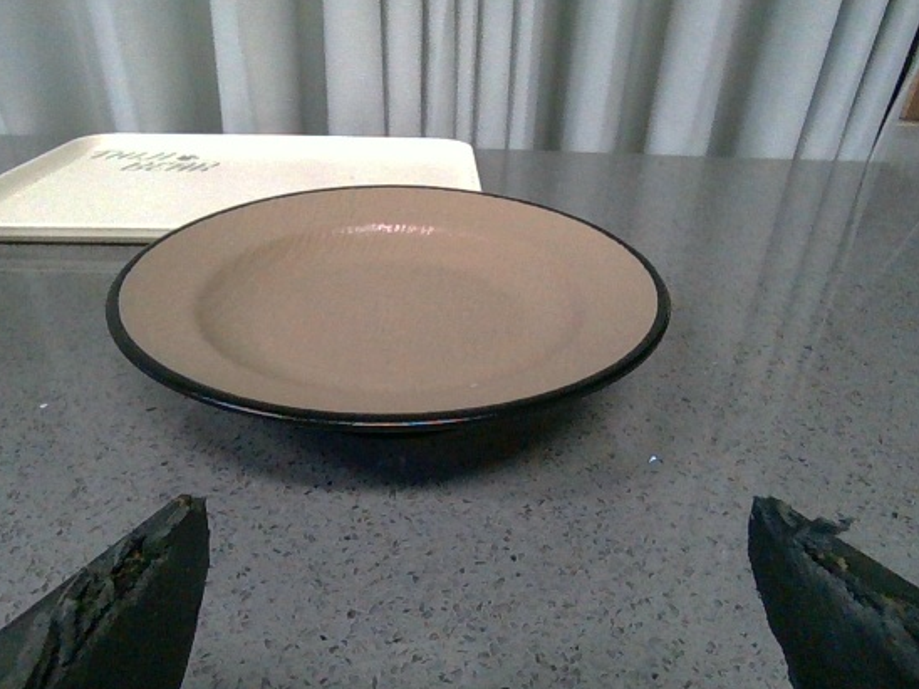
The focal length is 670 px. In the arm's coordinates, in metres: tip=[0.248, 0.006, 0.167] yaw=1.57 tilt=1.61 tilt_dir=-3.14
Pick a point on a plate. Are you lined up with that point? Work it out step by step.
Plate: at (366, 307)
Going straight down, the gripper lands: below the picture
Offset right in the picture ~ -0.032 m
Offset up in the picture ~ 0.218 m
Picture right, in the arm's axes = (cos(yaw), sin(yaw)) = (cos(1.57), sin(1.57)) = (0.001, 1.000)
Picture up, in the arm's axes = (-sin(yaw), cos(yaw)) = (-1.000, 0.001)
Move = offset right * picture right + offset up * picture up = -0.032 * (0.001, 1.000) + 0.218 * (-1.000, 0.001) = (-0.218, -0.032) m
New position = tip + move = (0.248, 0.006) + (-0.218, -0.032) = (0.030, -0.026) m
Distance to move = sqrt((-0.218)**2 + (-0.032)**2) = 0.220 m
Lined up (within 0.02 m)? 0.220 >= 0.02, so no
